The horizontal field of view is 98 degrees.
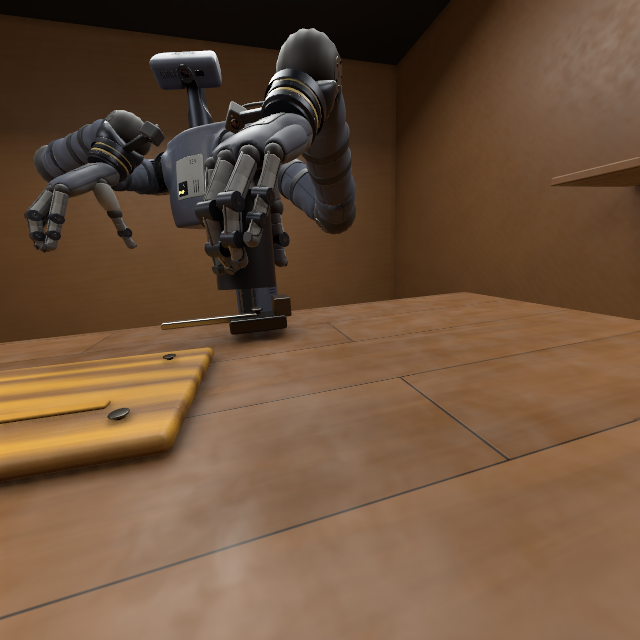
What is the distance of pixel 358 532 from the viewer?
0.15 metres

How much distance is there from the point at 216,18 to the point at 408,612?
9.606 ft

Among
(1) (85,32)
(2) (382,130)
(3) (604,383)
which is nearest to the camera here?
(3) (604,383)

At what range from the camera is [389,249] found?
9.461 feet

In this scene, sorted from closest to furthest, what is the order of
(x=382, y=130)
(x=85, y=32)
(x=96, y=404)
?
1. (x=96, y=404)
2. (x=85, y=32)
3. (x=382, y=130)

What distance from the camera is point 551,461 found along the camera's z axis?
19.0 cm

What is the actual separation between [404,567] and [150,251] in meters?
2.69

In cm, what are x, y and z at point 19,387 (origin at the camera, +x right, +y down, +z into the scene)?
(-33.6, 7.6, 31.1)

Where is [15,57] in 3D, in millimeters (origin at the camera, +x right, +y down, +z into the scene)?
(-2023, -1744, 1844)

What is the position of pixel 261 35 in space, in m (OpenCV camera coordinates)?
(-0.438, -2.129, 2.076)

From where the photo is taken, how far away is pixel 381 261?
2889mm

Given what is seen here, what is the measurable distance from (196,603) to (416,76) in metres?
3.14

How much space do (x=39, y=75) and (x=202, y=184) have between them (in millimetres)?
2298

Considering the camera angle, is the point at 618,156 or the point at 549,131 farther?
the point at 549,131

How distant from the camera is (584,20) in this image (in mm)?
1212

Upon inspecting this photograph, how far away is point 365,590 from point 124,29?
3162 mm

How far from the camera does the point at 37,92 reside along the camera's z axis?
1909 mm

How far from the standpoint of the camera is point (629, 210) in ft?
3.76

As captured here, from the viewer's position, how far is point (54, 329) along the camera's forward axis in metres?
2.24

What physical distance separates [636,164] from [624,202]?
509 mm

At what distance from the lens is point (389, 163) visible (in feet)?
8.81

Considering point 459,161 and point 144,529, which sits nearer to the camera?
point 144,529

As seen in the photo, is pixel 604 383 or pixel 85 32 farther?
pixel 85 32
